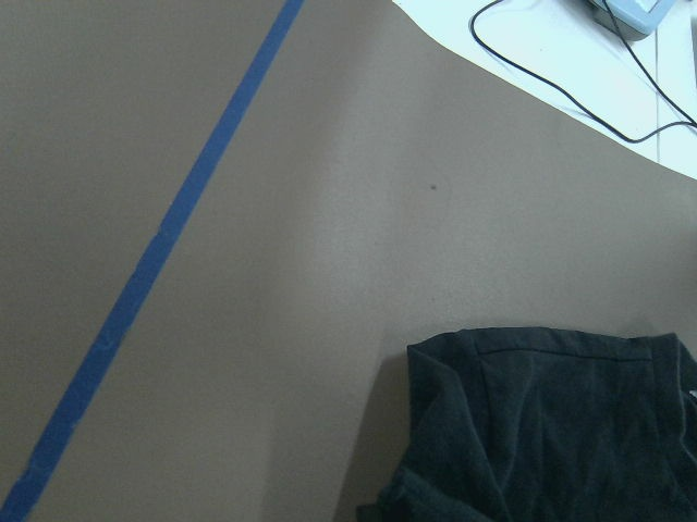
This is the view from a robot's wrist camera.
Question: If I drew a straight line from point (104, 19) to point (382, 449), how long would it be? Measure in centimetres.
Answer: Around 26.0 centimetres

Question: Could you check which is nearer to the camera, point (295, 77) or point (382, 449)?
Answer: Point (382, 449)

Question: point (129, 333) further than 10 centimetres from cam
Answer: Yes

